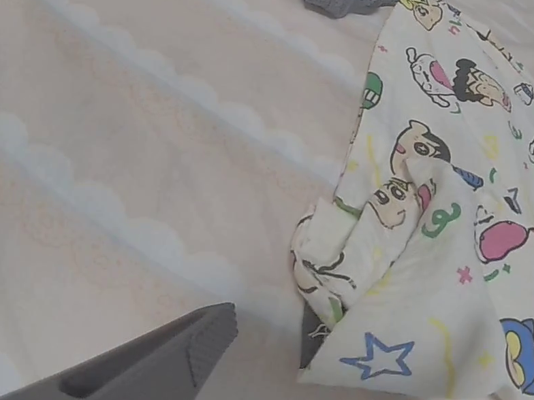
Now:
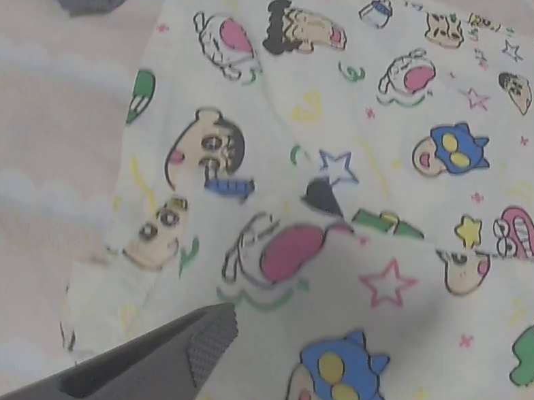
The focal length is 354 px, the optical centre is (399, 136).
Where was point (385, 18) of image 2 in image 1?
[530, 99]
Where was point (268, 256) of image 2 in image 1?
[485, 238]
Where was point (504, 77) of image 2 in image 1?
out of view
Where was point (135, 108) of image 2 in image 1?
[370, 100]
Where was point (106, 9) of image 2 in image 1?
[335, 15]
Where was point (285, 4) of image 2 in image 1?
[471, 64]
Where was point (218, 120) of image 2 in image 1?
[426, 133]
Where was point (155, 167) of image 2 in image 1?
[384, 150]
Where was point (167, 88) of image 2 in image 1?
[390, 95]
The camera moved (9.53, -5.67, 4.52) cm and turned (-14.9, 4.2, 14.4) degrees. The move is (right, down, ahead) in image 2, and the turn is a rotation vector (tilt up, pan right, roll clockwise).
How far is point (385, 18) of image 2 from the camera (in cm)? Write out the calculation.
Match in image 1: (530, 99)
Lens distortion: too large to triangulate
Depth ≈ 28.7 cm
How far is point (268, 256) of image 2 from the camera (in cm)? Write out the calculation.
Match in image 1: (485, 238)
Lens distortion: too large to triangulate
Depth ≈ 14.4 cm
